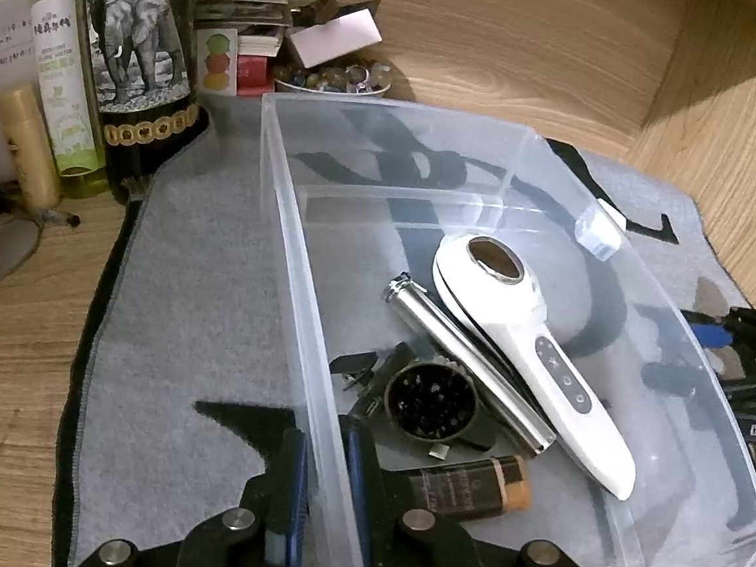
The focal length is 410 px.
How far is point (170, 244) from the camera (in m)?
0.21
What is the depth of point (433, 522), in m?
0.07
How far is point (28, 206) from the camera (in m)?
0.23
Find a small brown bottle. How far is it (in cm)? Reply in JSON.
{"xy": [475, 487], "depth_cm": 13.6}
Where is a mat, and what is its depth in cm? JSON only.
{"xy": [199, 310], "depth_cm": 18.6}
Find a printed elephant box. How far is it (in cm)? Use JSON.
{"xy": [139, 47], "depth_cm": 15.6}
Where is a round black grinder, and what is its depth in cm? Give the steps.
Location: (429, 402)
Edge pixels: (406, 434), (457, 368)
Apparent size = sqrt((457 - 406)^2 + (434 - 368)^2) = 83 px
True size: about 3.3 cm
Depth = focal length * true size / apparent size = 410 * 3.3 / 83 = 16.3 cm
